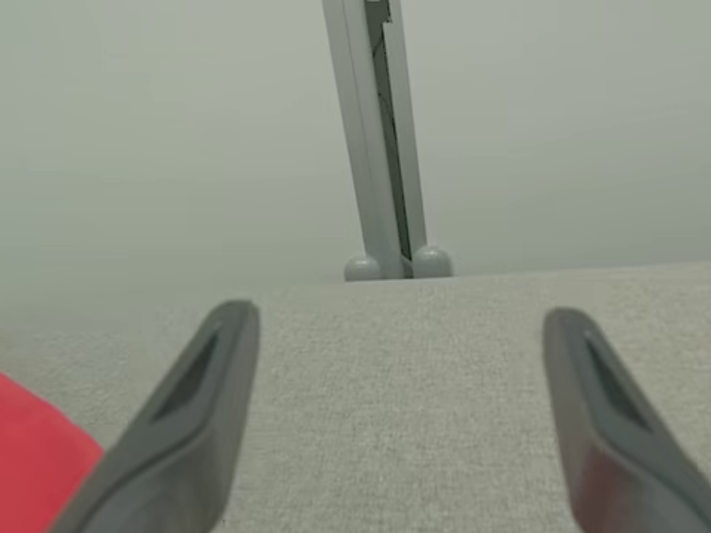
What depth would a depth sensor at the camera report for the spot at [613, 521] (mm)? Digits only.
77
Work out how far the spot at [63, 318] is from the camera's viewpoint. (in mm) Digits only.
460
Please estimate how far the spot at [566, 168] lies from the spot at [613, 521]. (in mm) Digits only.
638
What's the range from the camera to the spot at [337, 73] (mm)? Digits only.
669
